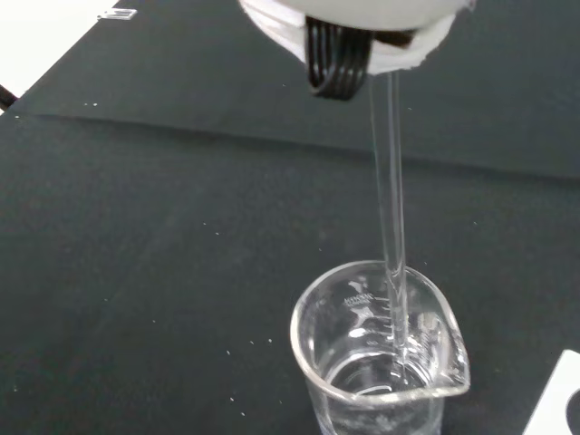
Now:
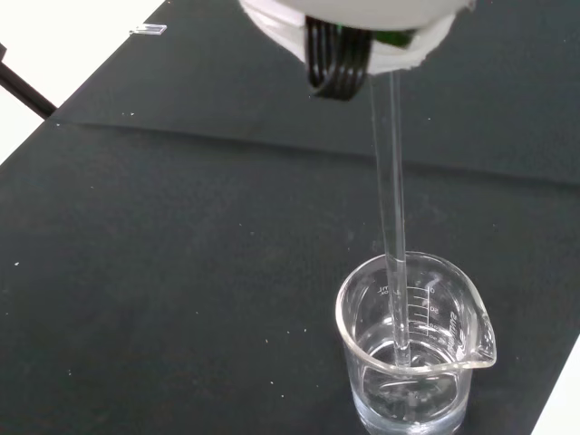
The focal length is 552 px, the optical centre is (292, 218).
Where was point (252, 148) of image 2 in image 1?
[220, 140]
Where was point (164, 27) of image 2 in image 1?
[134, 12]
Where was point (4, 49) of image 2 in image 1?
out of view
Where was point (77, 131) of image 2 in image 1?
[35, 124]
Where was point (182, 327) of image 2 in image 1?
[138, 338]
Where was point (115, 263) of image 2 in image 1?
[69, 267]
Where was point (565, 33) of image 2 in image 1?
[553, 15]
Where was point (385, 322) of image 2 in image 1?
[352, 334]
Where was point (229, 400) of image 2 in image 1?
[185, 419]
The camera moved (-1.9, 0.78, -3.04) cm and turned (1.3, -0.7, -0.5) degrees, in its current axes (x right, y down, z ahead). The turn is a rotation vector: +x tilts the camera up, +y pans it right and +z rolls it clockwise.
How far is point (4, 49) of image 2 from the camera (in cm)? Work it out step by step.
In image 1: out of view, so can't triangulate
Depth by eye ≈ 59.5 cm
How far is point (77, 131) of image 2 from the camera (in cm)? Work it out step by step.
In image 1: (35, 124)
Lens distortion: small
With the camera's turn undone = (35, 124) rotated by (-1.3, 0.7, 0.5) degrees = (45, 135)
Shift in x = 45 - 77 = -32 px
Pixels from centre = 45 - 292 = -247 px
Depth = (focal length × move right - pixels from centre × move ahead) / shift = (552 × (-1.9) - (-247) × (-3.04)) / (-32) = (-1048.8 - 750.88) / (-32) = -1799.68 / (-32) = 56.2 cm
